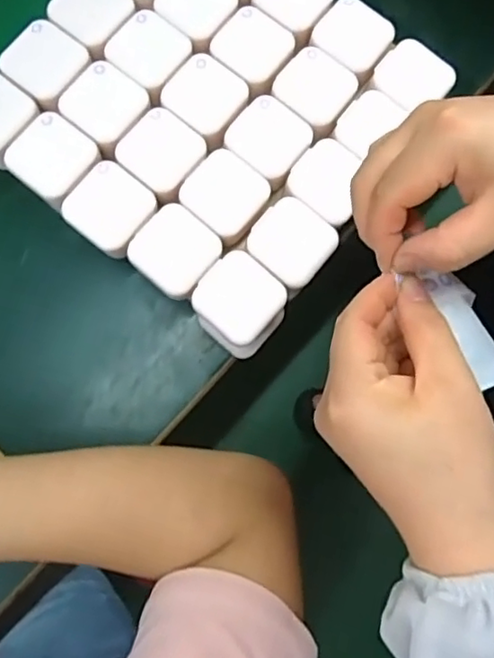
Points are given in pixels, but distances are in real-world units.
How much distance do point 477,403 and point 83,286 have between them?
34.2cm

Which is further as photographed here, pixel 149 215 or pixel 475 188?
pixel 149 215

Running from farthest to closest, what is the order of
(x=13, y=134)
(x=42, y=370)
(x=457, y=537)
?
(x=42, y=370) > (x=13, y=134) > (x=457, y=537)

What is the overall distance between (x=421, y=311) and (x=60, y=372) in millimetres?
317

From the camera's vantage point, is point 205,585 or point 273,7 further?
point 273,7

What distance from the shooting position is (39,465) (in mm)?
367

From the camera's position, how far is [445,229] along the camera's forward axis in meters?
0.261

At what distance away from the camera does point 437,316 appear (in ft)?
0.899

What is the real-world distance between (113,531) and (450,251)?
24.0 cm

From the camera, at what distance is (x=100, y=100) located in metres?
0.420

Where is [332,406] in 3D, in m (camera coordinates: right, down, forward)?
(0.036, 0.031, 0.260)

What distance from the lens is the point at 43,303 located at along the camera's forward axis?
493 mm

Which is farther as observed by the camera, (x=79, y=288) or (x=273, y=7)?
(x=79, y=288)

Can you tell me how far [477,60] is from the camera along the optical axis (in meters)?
0.543

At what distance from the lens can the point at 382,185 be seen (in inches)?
10.24

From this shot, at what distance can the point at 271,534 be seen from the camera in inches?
14.59

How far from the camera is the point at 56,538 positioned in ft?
1.150

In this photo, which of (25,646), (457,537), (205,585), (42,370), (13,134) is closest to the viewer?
(457,537)

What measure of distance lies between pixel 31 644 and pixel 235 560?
0.372 meters

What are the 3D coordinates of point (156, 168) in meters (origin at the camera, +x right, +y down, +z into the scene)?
(-0.066, -0.119, 0.420)

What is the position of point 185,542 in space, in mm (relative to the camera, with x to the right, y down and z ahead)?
(-34, 116, 354)

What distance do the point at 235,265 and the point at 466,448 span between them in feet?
0.720

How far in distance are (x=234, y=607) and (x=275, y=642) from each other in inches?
1.06
